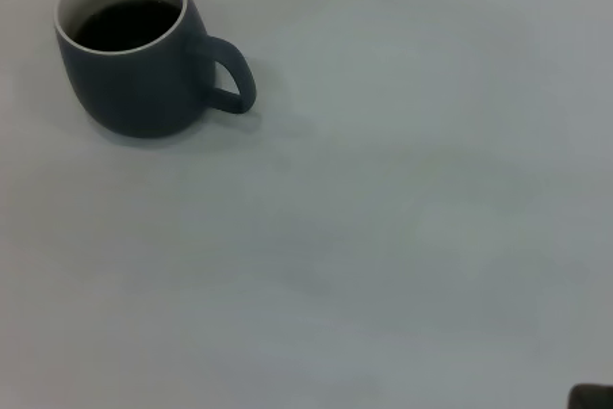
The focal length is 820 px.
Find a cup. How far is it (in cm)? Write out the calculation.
Position in the image: (153, 88)
Edges: (67, 69), (203, 28)
Apparent size = √((203 − 67)² + (69 − 28)²) = 142 px
Real size ≈ 9.0 cm
Depth = focal length × real size / apparent size = 820 × 9.0 / 142 = 52.0 cm
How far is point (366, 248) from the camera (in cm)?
52.9
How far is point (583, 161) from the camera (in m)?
0.57
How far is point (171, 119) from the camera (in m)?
0.56
